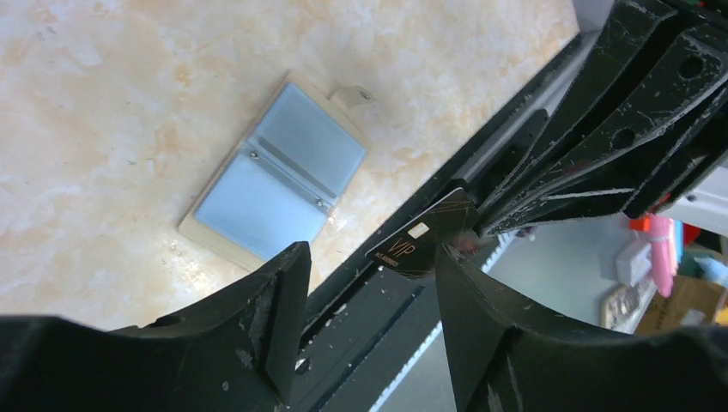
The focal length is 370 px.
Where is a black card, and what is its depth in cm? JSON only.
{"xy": [403, 252], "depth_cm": 18.3}
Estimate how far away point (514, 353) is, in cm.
6.5
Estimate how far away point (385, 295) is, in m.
0.395
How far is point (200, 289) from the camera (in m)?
0.290
